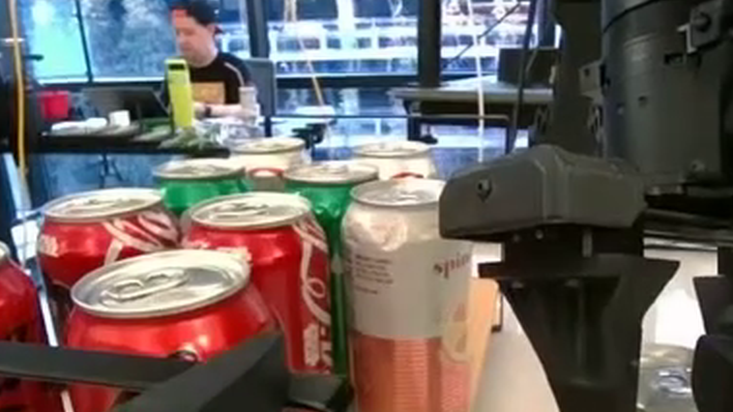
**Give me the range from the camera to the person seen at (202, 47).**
About 2921 mm from the camera.

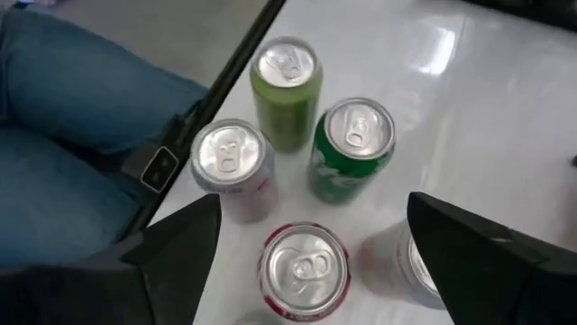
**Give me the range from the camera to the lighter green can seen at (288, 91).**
About 246 mm from the camera.

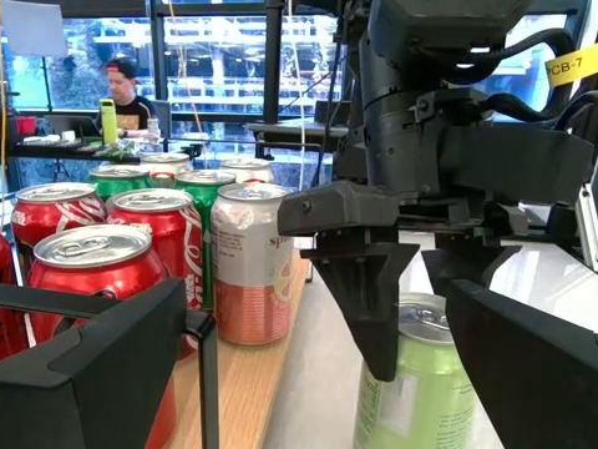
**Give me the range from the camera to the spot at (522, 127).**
About 204 mm from the camera.

